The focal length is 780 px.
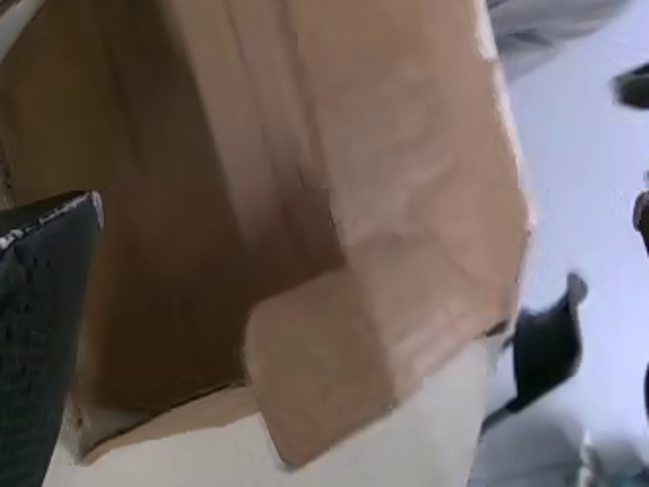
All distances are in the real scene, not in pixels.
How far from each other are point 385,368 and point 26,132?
0.076m

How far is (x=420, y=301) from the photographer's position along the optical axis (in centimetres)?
11.7

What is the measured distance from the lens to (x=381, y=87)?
0.372 feet

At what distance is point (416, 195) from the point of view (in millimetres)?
117

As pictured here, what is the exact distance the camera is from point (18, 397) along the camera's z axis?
0.073 m

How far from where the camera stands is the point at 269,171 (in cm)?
17.0

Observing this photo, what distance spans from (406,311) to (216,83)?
7.2 cm

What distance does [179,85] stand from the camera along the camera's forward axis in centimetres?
14.3

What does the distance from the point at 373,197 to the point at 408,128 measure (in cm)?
1.3

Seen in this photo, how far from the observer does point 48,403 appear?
0.081 m

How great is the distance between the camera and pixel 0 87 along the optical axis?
0.134 metres

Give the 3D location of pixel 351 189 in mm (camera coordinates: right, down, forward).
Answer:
(4, -8, 109)

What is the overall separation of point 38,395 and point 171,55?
0.265 ft

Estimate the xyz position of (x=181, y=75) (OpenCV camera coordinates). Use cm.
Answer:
(-2.7, -3.2, 14.3)

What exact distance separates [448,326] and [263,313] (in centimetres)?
3.1

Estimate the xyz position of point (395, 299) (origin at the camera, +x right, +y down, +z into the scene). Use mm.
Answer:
(10, 8, 113)

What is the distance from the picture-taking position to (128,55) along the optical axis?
0.450ft
